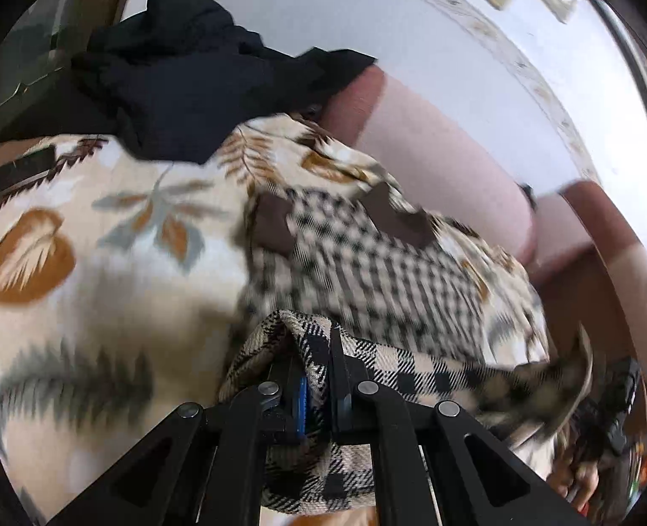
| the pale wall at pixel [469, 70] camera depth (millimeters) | 565 |
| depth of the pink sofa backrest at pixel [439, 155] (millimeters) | 554 |
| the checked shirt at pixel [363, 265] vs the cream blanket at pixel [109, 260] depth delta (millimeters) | 153 |
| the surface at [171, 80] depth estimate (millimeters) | 239 |
